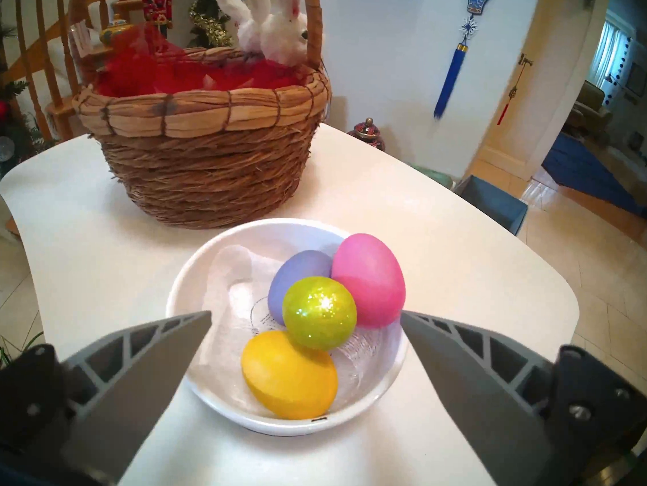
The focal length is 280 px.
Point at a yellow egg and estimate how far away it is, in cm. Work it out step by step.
Location: (292, 379)
Opposite edges: (242, 354), (333, 399)
Apparent size = sqrt((333 - 242)^2 + (399 - 354)^2) = 102 px
Physical size: about 5.1 cm
Depth = focal length * physical size / apparent size = 280 * 5.1 / 102 = 14.0 cm
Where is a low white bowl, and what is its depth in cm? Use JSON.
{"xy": [373, 356], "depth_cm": 15.2}
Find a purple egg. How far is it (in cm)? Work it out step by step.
Location: (310, 262)
Opposite edges: (269, 309), (323, 252)
Apparent size = sqrt((323 - 269)^2 + (309 - 252)^2) = 79 px
Physical size: about 5.0 cm
Depth = focal length * physical size / apparent size = 280 * 5.0 / 79 = 17.7 cm
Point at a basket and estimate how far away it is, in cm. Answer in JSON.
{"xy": [200, 158], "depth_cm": 20.6}
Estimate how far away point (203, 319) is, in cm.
10.1
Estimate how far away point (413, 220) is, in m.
0.310
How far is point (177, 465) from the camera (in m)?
0.133
